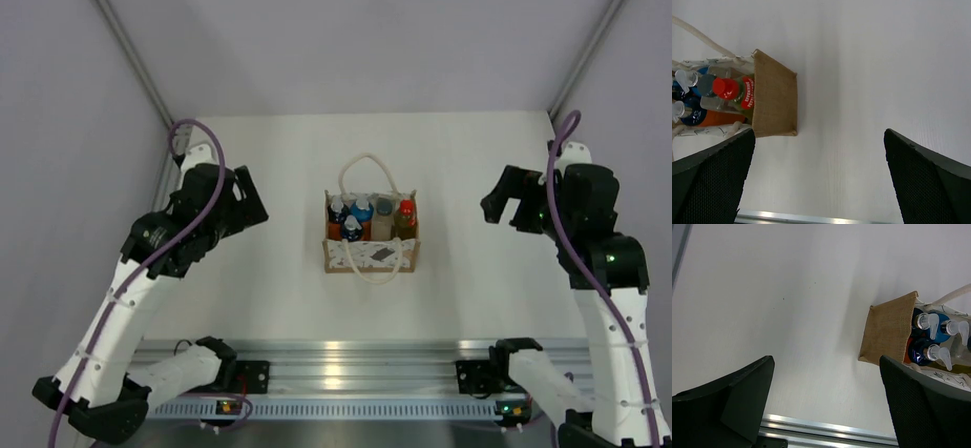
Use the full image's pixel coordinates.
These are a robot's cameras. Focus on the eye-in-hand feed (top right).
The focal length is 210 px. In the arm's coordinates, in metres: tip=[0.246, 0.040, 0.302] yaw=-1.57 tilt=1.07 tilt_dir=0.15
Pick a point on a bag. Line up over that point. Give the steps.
Bag: pixel (775, 101)
Going straight down, the gripper lands at: (857, 137)
Offset right in the image ≈ -0.140 m
Offset up in the image ≈ 0.065 m
Image right, in the arm's axes = (cos(yaw), sin(yaw)) = (cos(-1.57), sin(-1.57)) = (0.001, -1.000)
Image up, in the arm's axes = (-sin(yaw), cos(yaw)) = (1.000, 0.001)
Move = offset right · image right + offset up · image up = -0.140 · (0.001, -1.000) + 0.065 · (1.000, 0.001) = (0.065, 0.140) m
Target = tip + move = (0.246, 0.040) + (0.065, 0.140) = (0.311, 0.180) m
Length of the move = √(0.065² + 0.140²) = 0.154 m
Lined up already (within 0.02 m)? 0.154 ≥ 0.02, so no
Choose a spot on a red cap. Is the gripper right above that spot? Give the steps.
Red cap: pixel (726, 88)
Going straight down, the gripper lands at: (857, 137)
Offset right in the image ≈ -0.155 m
Offset up in the image ≈ 0.062 m
Image right, in the arm's axes = (cos(yaw), sin(yaw)) = (cos(-1.57), sin(-1.57)) = (0.001, -1.000)
Image up, in the arm's axes = (-sin(yaw), cos(yaw)) = (1.000, 0.001)
Move = offset right · image right + offset up · image up = -0.155 · (0.001, -1.000) + 0.062 · (1.000, 0.001) = (0.062, 0.155) m
Target = tip + move = (0.246, 0.040) + (0.062, 0.155) = (0.308, 0.195) m
Length of the move = √(0.062² + 0.155²) = 0.167 m
Lined up (within 0.02 m)? 0.167 ≥ 0.02, so no
